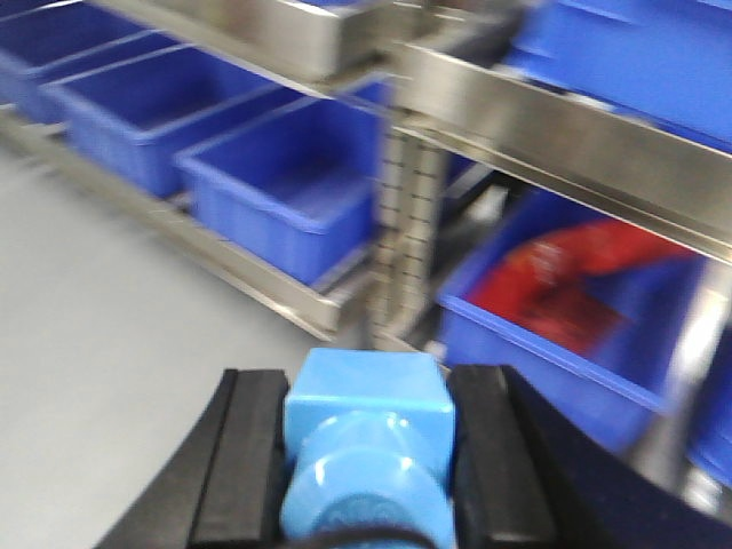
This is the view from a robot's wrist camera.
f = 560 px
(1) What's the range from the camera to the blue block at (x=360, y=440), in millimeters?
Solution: Around 103 millimeters.
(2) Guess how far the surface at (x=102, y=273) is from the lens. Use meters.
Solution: Around 1.610 meters.
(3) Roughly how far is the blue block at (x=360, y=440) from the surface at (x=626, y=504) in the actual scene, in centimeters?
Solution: Around 4.5 centimeters.
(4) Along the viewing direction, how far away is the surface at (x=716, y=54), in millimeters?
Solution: Around 509 millimeters.
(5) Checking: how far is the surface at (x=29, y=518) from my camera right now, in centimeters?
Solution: Around 115.8 centimeters.
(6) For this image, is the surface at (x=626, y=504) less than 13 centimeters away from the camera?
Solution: Yes.
